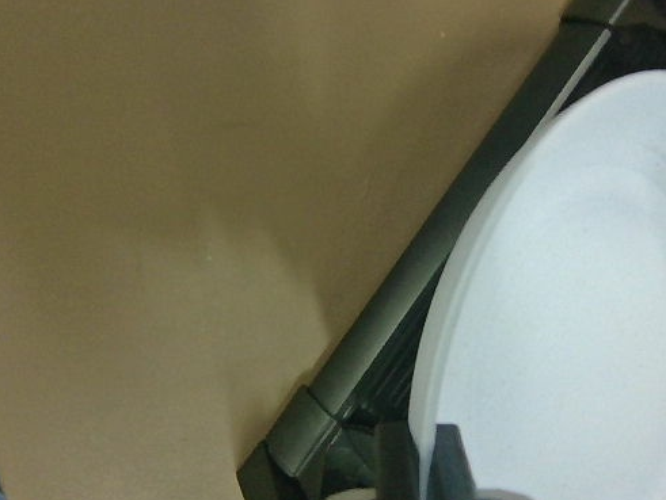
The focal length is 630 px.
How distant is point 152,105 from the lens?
18.7cm

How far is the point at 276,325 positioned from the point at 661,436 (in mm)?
140

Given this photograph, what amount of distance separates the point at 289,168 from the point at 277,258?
0.03 meters

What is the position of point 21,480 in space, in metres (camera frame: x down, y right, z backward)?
(0.072, -0.097, -0.202)

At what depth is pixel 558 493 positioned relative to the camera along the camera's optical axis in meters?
0.19

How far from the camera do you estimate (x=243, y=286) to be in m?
0.21

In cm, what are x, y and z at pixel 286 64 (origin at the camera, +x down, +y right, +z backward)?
(-5.8, -1.4, -19.7)

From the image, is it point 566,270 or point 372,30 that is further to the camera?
point 372,30

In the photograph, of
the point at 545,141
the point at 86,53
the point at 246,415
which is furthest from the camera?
the point at 246,415

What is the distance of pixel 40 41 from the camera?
174 millimetres

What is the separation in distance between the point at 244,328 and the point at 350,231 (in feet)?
0.16

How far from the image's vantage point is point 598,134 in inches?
6.57

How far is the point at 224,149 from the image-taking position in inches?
7.76

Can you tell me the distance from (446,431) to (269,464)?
0.09m

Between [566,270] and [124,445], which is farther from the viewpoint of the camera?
[124,445]

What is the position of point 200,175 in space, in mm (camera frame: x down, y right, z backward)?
(-23, -41, -197)

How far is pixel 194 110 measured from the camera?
19.1cm

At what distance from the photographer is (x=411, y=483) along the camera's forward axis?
0.13 meters

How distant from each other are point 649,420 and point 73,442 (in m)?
0.19

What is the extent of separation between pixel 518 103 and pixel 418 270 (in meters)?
0.07

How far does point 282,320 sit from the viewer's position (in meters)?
0.22

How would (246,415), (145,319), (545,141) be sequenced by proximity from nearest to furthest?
1. (545,141)
2. (145,319)
3. (246,415)
